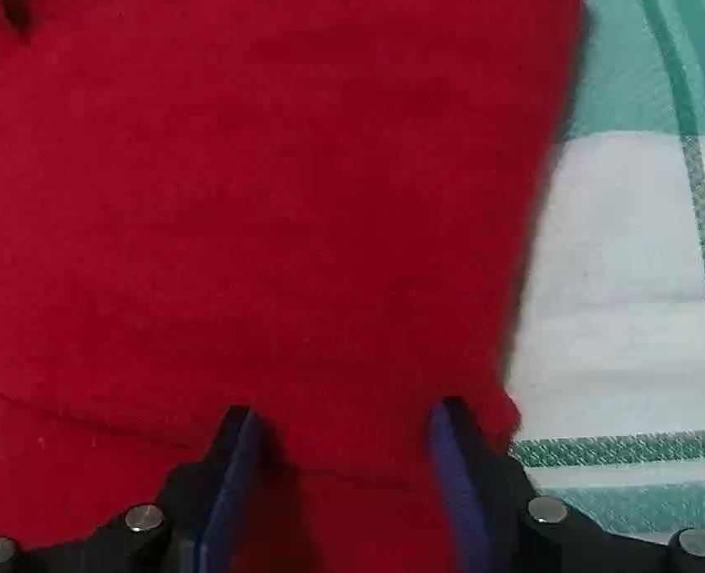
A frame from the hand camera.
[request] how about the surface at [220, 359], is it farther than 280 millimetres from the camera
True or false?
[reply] False
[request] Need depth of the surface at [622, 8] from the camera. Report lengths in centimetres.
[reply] 12.9 centimetres
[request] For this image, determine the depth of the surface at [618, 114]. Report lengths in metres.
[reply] 0.117 metres
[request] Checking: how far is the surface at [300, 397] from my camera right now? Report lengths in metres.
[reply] 0.110 metres
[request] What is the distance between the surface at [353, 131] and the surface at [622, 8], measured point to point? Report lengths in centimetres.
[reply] 9.8 centimetres
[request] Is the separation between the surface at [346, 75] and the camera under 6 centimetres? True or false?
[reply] False
